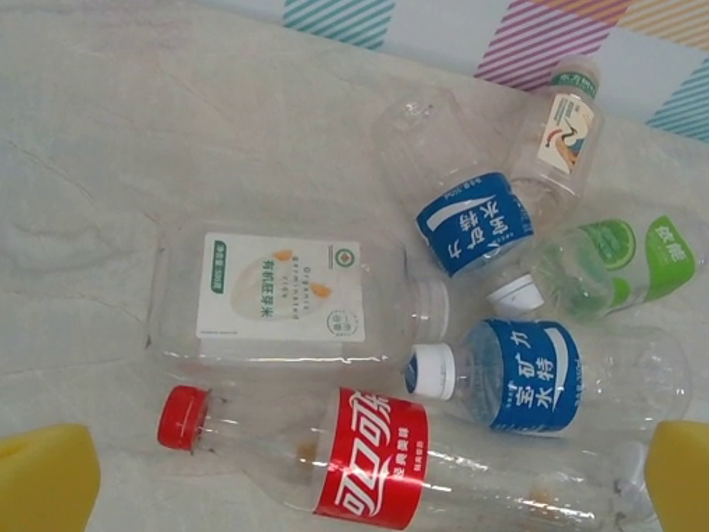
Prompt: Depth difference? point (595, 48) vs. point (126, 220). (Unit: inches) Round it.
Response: 4 inches

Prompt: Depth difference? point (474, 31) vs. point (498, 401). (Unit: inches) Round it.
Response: 6 inches

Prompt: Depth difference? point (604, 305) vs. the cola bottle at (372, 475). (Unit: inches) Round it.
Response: 3 inches

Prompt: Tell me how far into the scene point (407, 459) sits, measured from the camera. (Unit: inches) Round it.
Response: 10 inches

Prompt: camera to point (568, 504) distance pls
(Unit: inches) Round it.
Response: 12 inches

